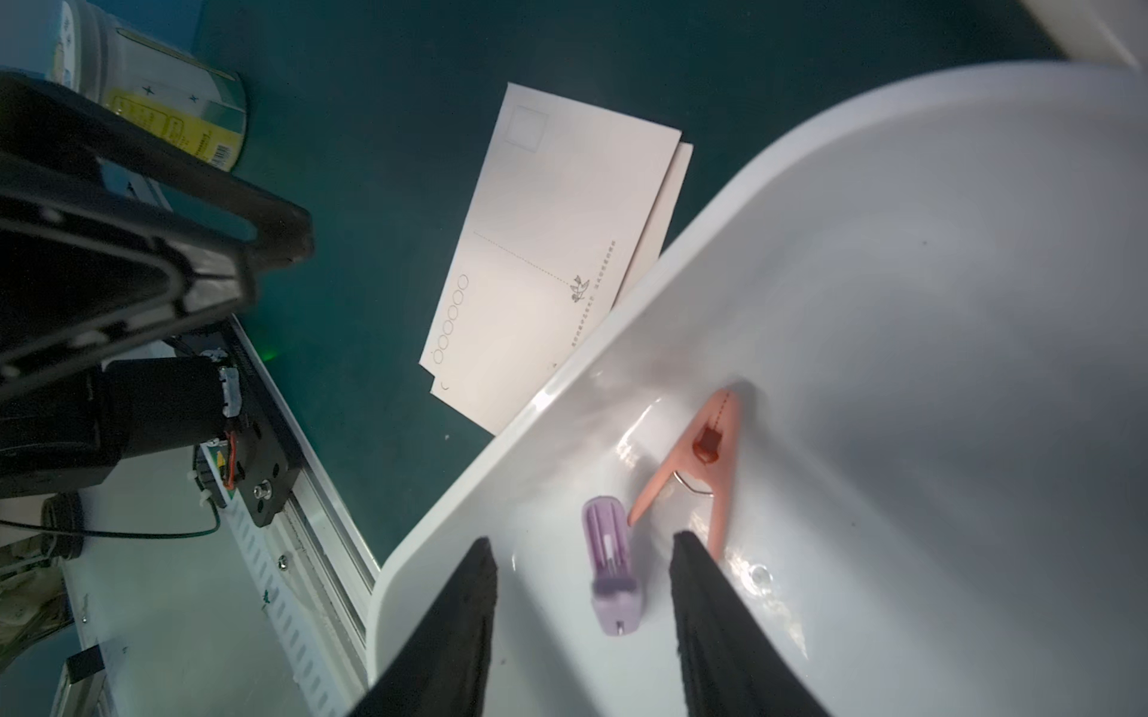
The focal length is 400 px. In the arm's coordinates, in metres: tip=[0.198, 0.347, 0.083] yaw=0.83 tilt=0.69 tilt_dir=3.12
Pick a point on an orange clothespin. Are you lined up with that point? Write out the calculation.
Orange clothespin: pixel (703, 454)
Spot straight below the gripper: (656, 487)
Offset right in the picture ≈ 0.018 m
Offset up in the picture ≈ 0.014 m
Picture right, in the arm's axes = (cos(yaw), sin(yaw)) = (cos(0.83), sin(0.83)) = (0.675, 0.738)
Picture up, in the arm's axes = (-sin(yaw), cos(yaw)) = (-0.738, 0.675)
Move = offset right × picture right + offset up × picture up = 0.018 × (0.675, 0.738) + 0.014 × (-0.738, 0.675) = (0.002, 0.023) m
Goal = tip + move = (0.198, 0.347) + (0.002, 0.023) = (0.200, 0.370) m
Length of the move = √(0.002² + 0.023²) = 0.023 m
Lined up (within 0.02 m)? 0.023 ≥ 0.02, so no
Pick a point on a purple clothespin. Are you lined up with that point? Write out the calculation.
Purple clothespin: pixel (616, 586)
Spot straight below the gripper: (656, 487)
Offset right in the picture ≈ -0.011 m
Offset up in the picture ≈ -0.032 m
Picture right, in the arm's axes = (cos(yaw), sin(yaw)) = (cos(0.83), sin(0.83)) = (0.675, 0.738)
Picture up, in the arm's axes = (-sin(yaw), cos(yaw)) = (-0.738, 0.675)
Move = offset right × picture right + offset up × picture up = -0.011 × (0.675, 0.738) + (-0.032) × (-0.738, 0.675) = (0.016, -0.030) m
Goal = tip + move = (0.198, 0.347) + (0.016, -0.030) = (0.214, 0.317) m
Length of the move = √(0.016² + (-0.030)²) = 0.034 m
Lined up (within 0.02 m)? 0.034 ≥ 0.02, so no
